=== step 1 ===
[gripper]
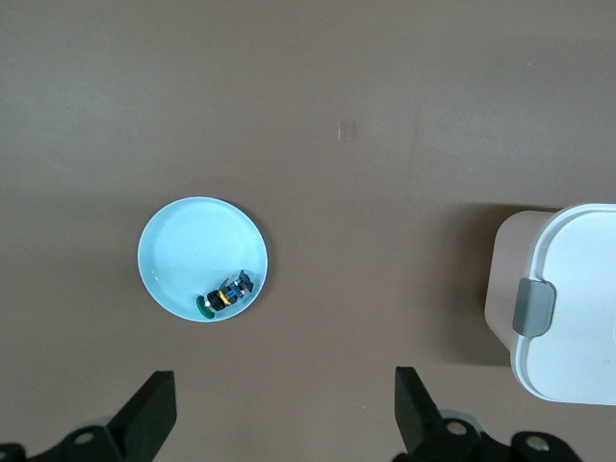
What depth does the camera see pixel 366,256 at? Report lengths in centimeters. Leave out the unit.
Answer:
55.0
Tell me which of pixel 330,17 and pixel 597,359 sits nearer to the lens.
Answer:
pixel 597,359
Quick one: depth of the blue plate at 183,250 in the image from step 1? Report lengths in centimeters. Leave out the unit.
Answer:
54.7
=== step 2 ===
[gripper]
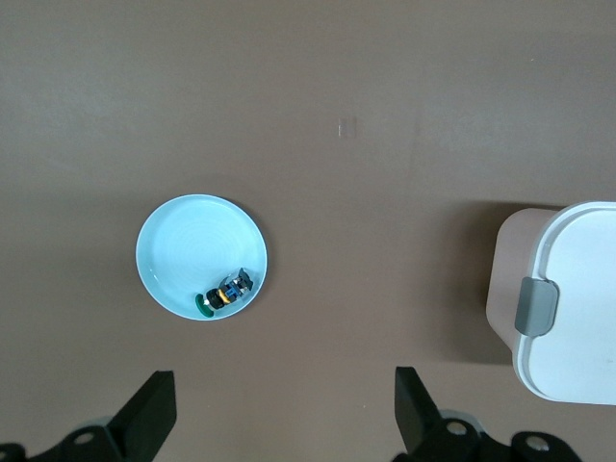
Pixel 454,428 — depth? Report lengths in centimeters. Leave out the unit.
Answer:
10.4
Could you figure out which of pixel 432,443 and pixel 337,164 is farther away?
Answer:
pixel 337,164
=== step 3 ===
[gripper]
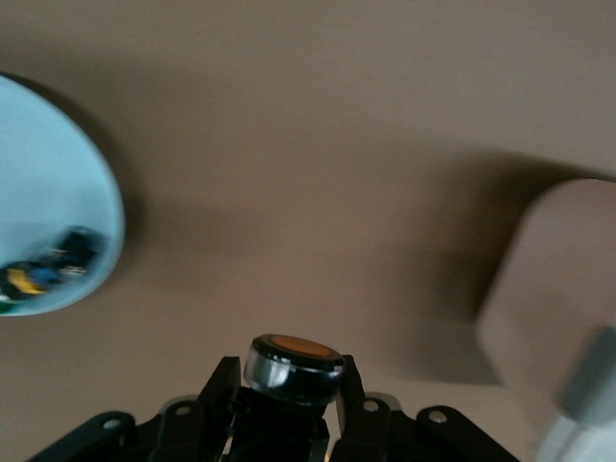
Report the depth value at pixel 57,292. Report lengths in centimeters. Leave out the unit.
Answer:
29.6
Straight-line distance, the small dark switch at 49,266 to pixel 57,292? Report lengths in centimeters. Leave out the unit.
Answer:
4.0
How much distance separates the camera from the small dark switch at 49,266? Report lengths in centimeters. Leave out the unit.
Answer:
26.7
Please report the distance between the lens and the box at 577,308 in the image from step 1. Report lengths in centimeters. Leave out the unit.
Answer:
40.2
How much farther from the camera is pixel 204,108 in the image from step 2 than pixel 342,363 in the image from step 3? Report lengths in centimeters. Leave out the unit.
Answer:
36.8
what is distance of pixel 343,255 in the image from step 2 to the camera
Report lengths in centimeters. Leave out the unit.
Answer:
54.5
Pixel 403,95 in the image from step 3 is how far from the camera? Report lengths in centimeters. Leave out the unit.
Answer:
27.8
